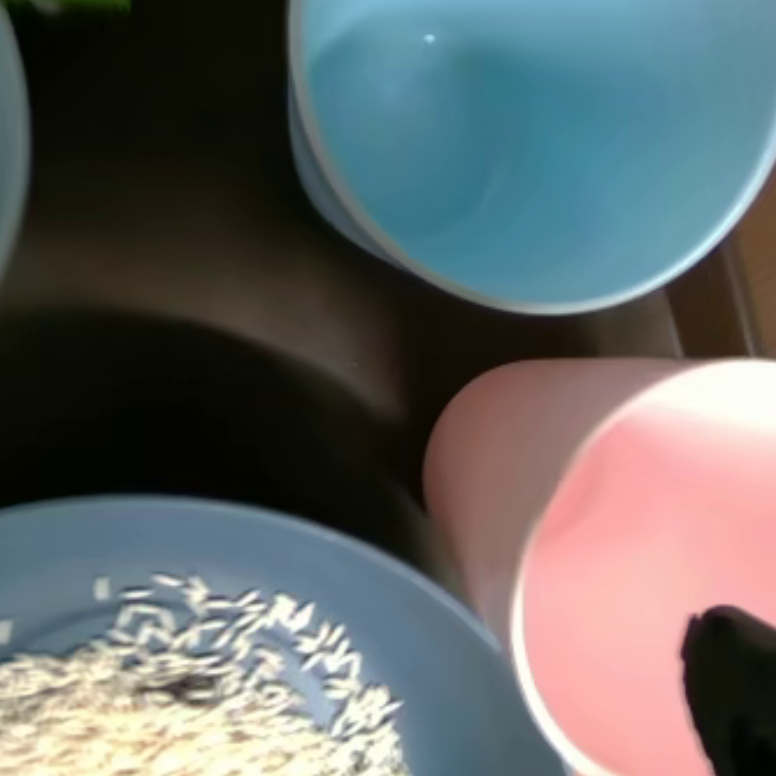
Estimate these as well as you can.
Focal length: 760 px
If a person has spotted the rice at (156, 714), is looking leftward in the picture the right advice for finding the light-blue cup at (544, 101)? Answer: no
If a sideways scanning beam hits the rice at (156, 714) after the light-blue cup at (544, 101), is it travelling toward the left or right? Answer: left
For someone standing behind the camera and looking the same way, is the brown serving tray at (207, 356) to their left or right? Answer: left
